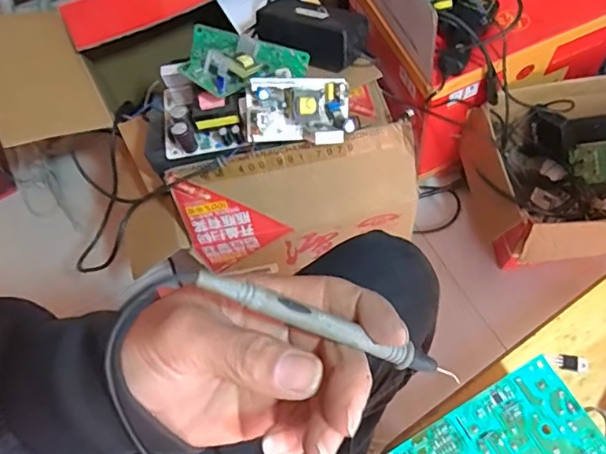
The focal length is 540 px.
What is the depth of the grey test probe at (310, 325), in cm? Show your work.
Endpoints: (198, 274), (456, 376)
True size ≈ 12.4 cm
Size in pixels = √((456 − 198)² + (376 − 274)²) = 277 px
Distance from the camera = focal length × true size / size in pixels = 540 × 12.4 / 277 = 24.2 cm
